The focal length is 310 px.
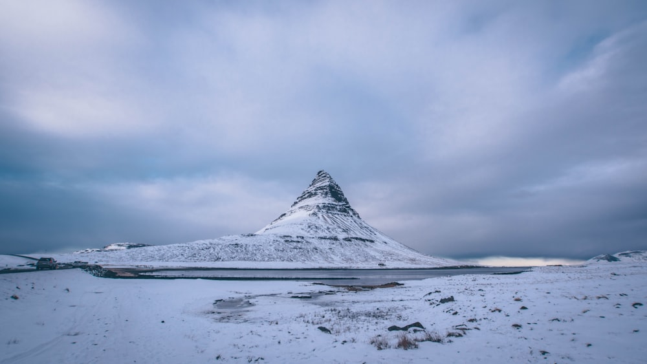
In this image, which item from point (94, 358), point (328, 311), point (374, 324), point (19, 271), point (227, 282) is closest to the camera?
point (94, 358)

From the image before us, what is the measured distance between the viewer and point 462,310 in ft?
66.3

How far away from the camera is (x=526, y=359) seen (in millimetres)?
11047

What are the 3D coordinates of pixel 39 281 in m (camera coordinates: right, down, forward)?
(-27.80, 9.74, 30.61)

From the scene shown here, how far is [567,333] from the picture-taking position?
13.1 m

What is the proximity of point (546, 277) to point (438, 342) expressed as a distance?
35.6 m

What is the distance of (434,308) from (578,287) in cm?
1164

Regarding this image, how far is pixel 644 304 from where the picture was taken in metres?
15.7

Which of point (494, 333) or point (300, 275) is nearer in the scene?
point (494, 333)

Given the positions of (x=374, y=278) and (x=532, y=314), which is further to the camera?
(x=374, y=278)

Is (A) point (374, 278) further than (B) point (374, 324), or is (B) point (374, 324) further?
(A) point (374, 278)

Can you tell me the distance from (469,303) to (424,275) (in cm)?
5819

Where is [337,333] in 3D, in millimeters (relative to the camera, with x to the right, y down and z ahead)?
(741, 8062, 16672)

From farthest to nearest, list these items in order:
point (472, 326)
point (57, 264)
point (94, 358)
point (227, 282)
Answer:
point (57, 264) > point (227, 282) > point (472, 326) > point (94, 358)

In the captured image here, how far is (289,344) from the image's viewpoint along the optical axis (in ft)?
49.4

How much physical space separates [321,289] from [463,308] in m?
24.9

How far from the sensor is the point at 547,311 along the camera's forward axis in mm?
16766

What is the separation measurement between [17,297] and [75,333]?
9534mm

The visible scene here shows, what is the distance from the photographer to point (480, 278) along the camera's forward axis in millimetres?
49656

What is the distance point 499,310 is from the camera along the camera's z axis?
60.5 ft

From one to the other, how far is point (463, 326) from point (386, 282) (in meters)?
43.1

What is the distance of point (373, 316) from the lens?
21.9 m

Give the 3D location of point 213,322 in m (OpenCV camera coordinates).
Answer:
(-7.22, 9.25, 20.62)
